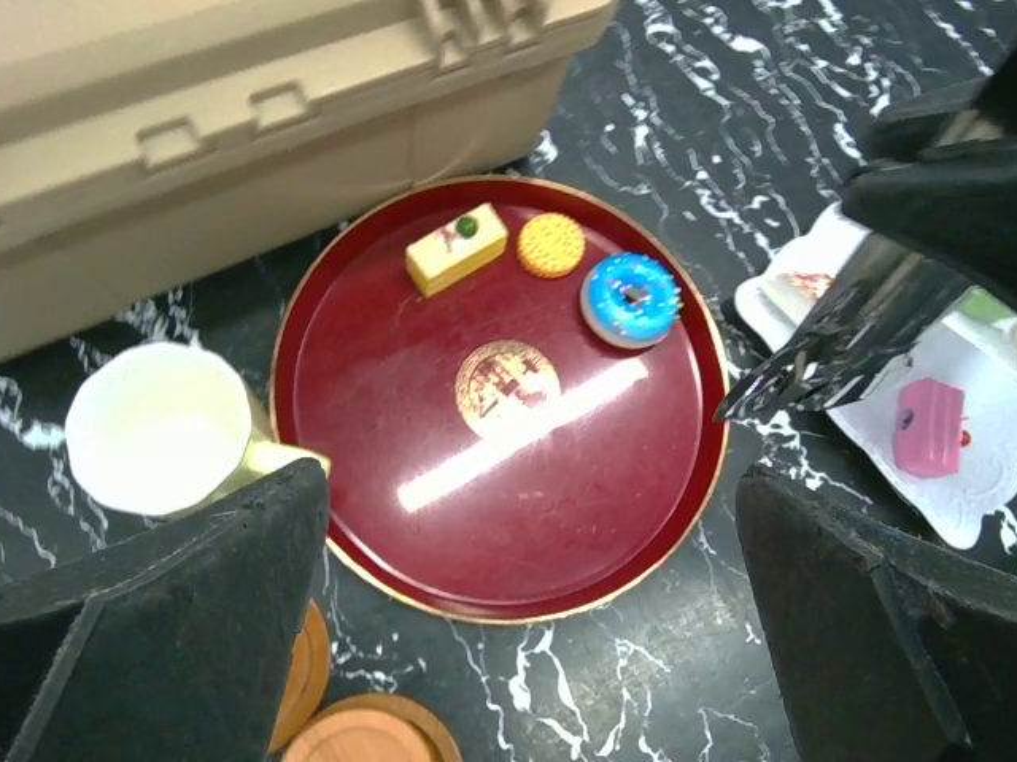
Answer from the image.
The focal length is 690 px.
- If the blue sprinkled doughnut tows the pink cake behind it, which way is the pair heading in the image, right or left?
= left
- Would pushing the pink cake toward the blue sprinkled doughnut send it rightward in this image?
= no
